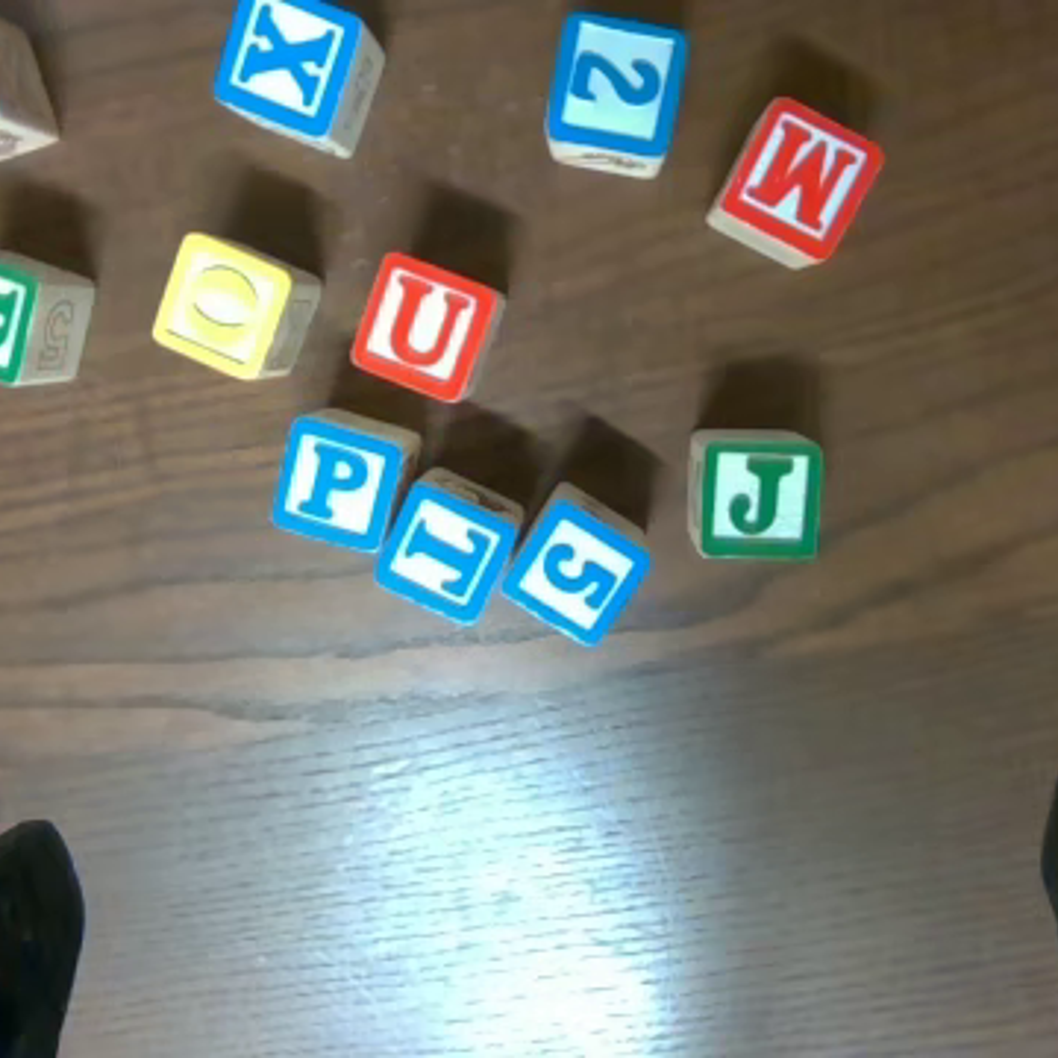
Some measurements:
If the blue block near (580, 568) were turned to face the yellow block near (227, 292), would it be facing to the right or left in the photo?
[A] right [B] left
B
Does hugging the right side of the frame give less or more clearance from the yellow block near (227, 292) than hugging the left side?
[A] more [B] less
A
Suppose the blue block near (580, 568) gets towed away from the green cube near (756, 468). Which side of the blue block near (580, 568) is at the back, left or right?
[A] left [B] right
B
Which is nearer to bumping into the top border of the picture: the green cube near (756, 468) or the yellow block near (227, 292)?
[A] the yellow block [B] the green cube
A
